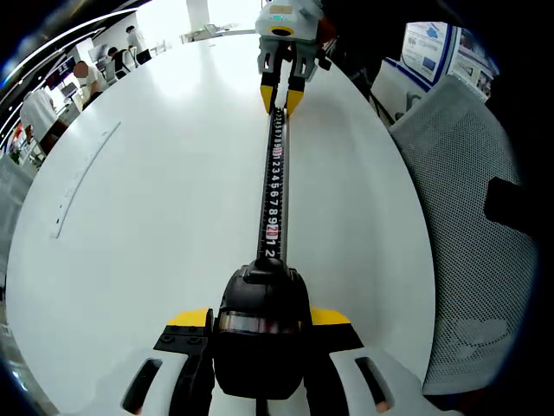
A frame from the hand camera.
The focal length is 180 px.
From the camera's point of view, is the point at (171, 183) or the point at (315, 263) farther away? Tell me briefly.
Answer:
The more distant is the point at (171, 183).
The point at (201, 286) to the point at (411, 195), how far in m? A rough figure will do. Tell me briefly.
Answer:
Looks like 0.28 m.
Range to the point at (411, 195) in m? A rough figure will do. Tell me briefly.
Answer:
Depth: 0.20 m.
What's the depth to the point at (143, 208) in m? A rough figure will do. Tell me briefly.
Answer:
It's roughly 0.19 m from the lens.
